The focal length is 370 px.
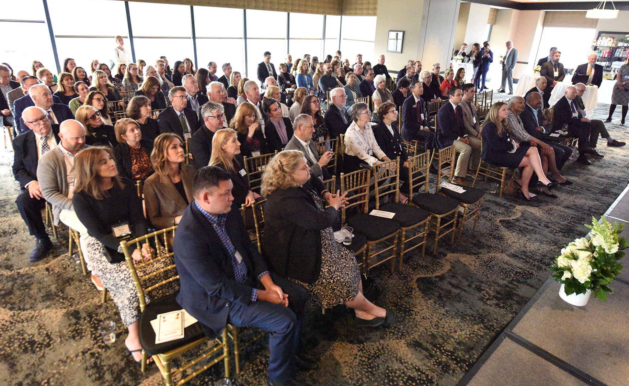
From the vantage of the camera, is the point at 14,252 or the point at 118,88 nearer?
the point at 14,252

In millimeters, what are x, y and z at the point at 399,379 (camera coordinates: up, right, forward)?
(-1200, 543, 2386)

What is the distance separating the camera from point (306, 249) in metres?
2.50

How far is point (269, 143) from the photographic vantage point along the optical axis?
448 centimetres

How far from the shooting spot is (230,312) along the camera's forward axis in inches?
83.6

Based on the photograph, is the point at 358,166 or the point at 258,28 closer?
the point at 358,166

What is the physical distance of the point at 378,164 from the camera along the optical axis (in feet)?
12.0

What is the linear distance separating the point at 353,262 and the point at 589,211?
3975 mm

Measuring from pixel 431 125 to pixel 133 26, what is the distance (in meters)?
8.17

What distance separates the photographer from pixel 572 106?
6.86 meters

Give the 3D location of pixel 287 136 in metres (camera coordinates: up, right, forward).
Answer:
(0.72, -0.35, 4.80)

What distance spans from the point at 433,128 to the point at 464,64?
8.85 metres

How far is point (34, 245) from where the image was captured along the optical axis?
12.3ft

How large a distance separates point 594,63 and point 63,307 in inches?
480

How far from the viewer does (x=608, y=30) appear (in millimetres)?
14092

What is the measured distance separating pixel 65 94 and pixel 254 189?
4.14 m

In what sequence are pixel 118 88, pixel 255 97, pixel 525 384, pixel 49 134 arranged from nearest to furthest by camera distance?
pixel 525 384 < pixel 49 134 < pixel 255 97 < pixel 118 88

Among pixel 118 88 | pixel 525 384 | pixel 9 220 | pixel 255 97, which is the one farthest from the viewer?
pixel 118 88

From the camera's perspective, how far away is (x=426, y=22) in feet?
38.5

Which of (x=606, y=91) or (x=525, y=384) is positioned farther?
(x=606, y=91)

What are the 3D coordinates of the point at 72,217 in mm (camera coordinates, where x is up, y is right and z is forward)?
(-187, -1874, 2898)

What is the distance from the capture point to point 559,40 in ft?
55.3

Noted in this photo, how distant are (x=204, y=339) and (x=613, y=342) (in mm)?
2371
